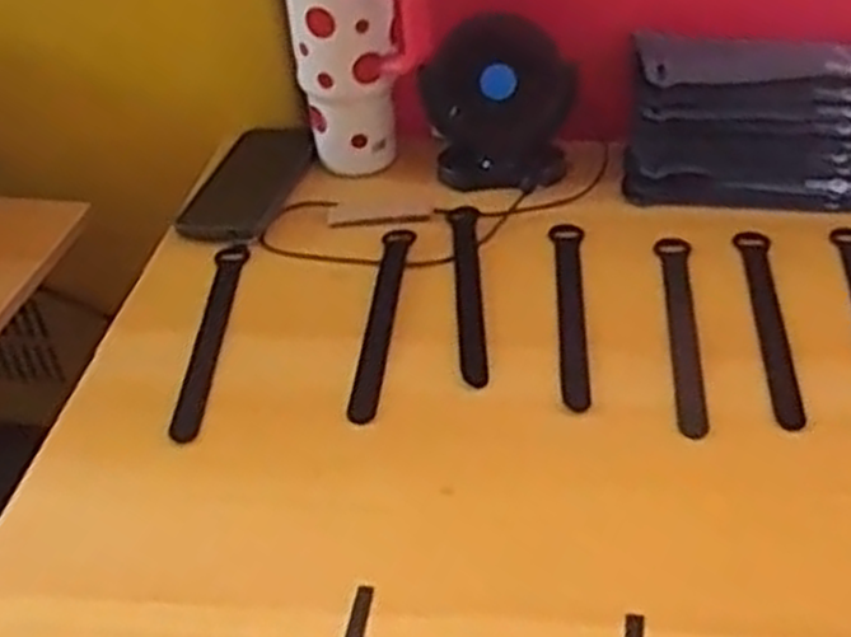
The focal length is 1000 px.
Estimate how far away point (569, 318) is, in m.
0.70
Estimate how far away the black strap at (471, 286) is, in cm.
73.2
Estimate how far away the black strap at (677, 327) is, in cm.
68.8
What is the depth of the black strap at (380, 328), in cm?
70.8
